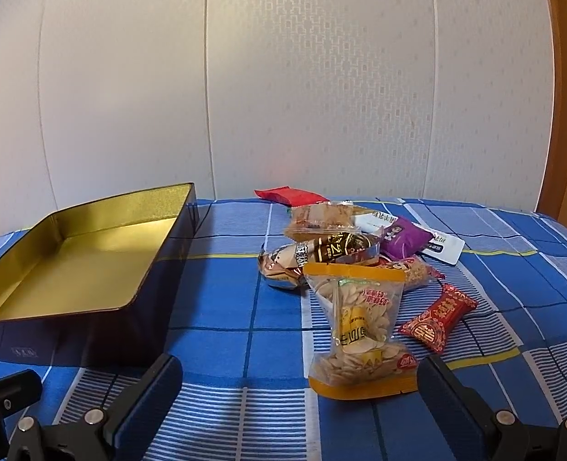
The range from the camera to the point at (94, 232) is 38.8 cm.
Along the camera's viewing axis, the point at (282, 369) is 16.3 cm out.
The actual distance between the point at (94, 232) and the point at (486, 338) is close to 52.8 cm.
In this image, the depth of the point at (486, 338) is roughly 16.7 cm.
